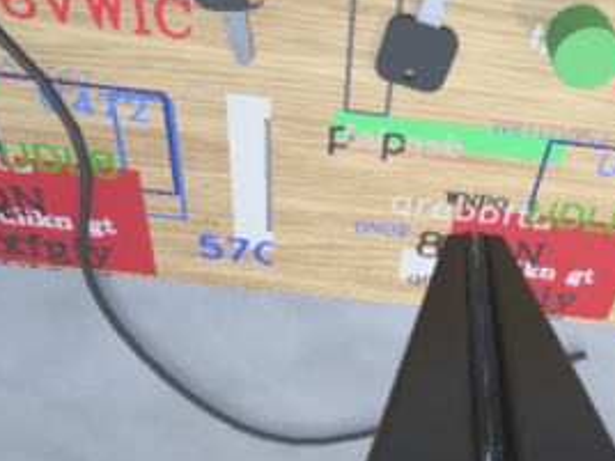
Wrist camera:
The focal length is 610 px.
**Question:** Determine whether point (102, 212) is positioned at a distance of less than 500mm from the camera. True or false?
**Answer:** true

**Question:** Find the depth of the cap at (584, 47).
**Answer:** approx. 174mm

**Question:** Not the pixel distance, the real one: how far is the key at (421, 40) from the cap at (584, 47)?
**Answer:** approx. 55mm

